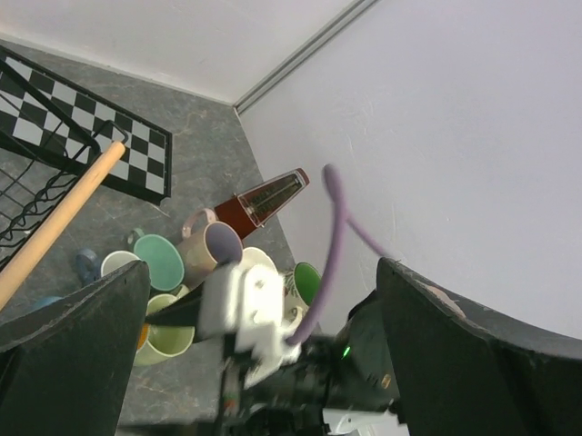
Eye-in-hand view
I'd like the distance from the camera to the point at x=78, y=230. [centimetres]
58.6 centimetres

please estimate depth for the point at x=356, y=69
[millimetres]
943 millimetres

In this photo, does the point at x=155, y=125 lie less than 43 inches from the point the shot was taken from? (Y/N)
Y

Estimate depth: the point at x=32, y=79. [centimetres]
59.0 centimetres

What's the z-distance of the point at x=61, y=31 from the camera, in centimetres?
68.9 centimetres

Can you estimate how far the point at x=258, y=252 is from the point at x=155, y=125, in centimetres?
32.4 centimetres

